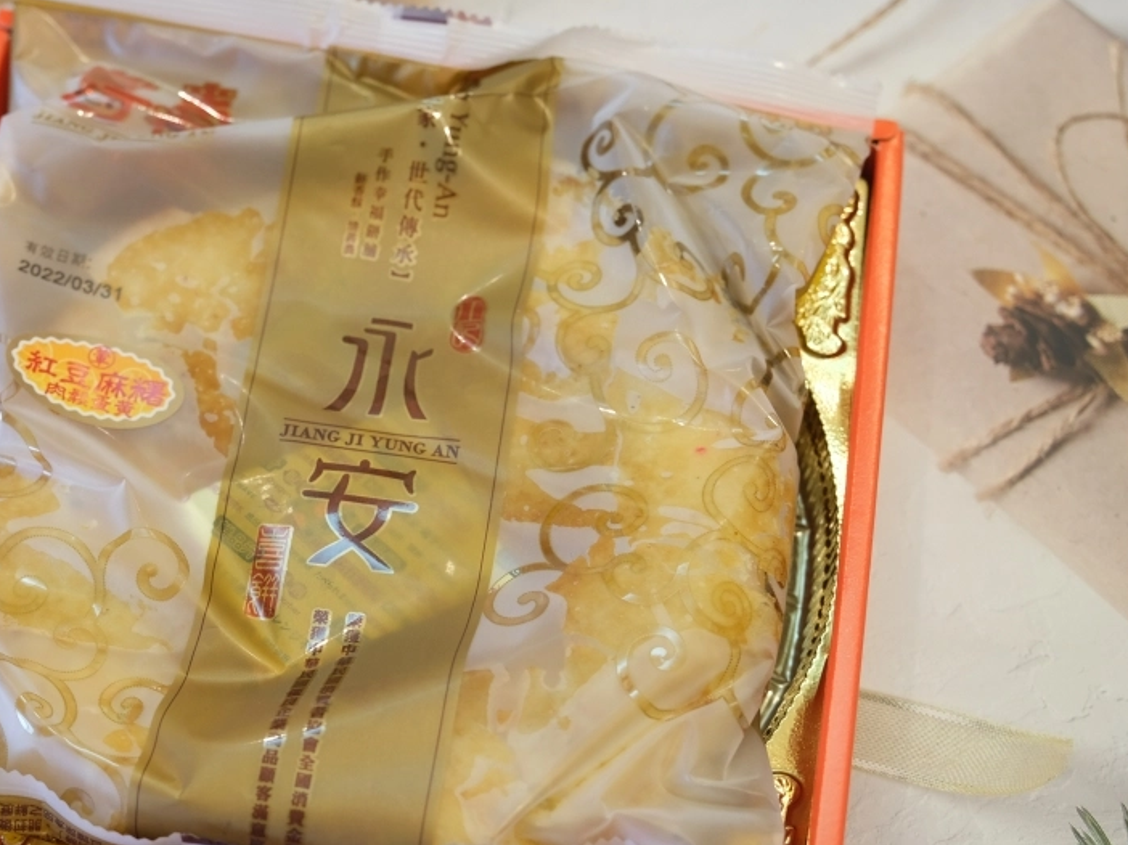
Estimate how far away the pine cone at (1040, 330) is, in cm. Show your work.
Endpoints: (986, 325), (1099, 325)
Actual size ≈ 3.0 cm
Size in the image = 1099 - 986 = 113 px
Focal length ≈ 2150 px
Depth = focal length × actual size / size in the image = 2150 × 3.0 / 113 = 57.1 cm
